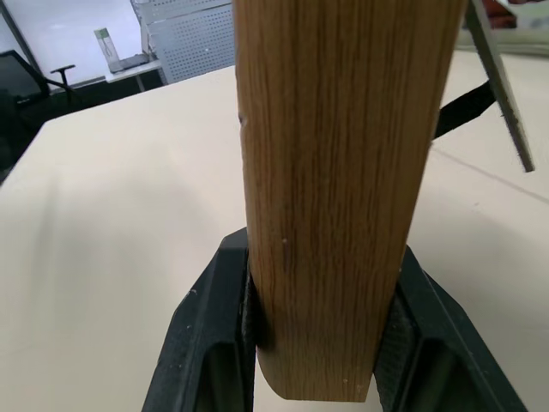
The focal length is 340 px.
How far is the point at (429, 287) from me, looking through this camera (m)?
0.064 m.

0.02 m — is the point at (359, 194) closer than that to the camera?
No.

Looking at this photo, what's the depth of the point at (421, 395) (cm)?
6.0 cm.

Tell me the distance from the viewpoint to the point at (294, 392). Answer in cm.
8.2 cm.

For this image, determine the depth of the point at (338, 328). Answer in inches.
2.6 in.

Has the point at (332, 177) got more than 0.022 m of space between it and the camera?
Yes.

